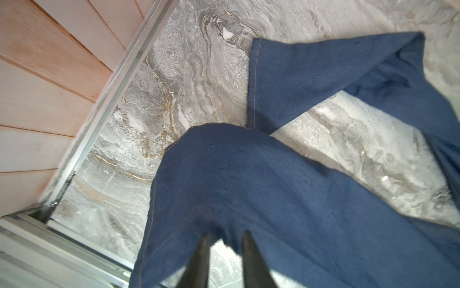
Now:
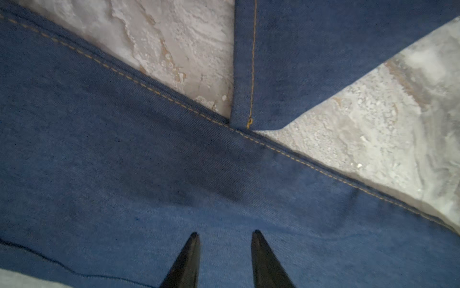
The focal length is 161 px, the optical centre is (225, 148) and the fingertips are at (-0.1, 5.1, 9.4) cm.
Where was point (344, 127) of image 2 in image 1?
[295, 136]
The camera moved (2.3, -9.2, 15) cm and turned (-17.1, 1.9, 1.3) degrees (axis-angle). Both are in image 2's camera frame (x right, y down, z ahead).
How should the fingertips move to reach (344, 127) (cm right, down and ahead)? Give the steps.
Match in image 1: (295, 136)
Lens distortion: small
Corrected for the turn = (295, 136) rotated by (17.1, -1.9, -1.3) degrees = (293, 84)
Disparity in x = 293 - 344 = -51 px
Pixels from centre = 293 - 225 = 68 px
Depth = (focal length · move right - pixels from centre · move ahead) / disparity = (161 · 2.3 - 68 · 15) / (-51) = (370.3 - 1020) / (-51) = -649.7 / (-51) = 12.7 cm
Right of the camera = (x - centre x) · depth / focal length = (344 - 225) · 12.7 / 161 = 9.4 cm
Down from the camera = (y - centre y) · depth / focal length = (127 - 148) · 12.7 / 161 = -1.7 cm
From the fingertips = (right, down, depth) - fingertips = (9.4, -1.7, 12.7) - (-0.1, 5.1, 9.4) = (9.5, -6.8, 3.3) cm
Is that point where the fingertips would close? no
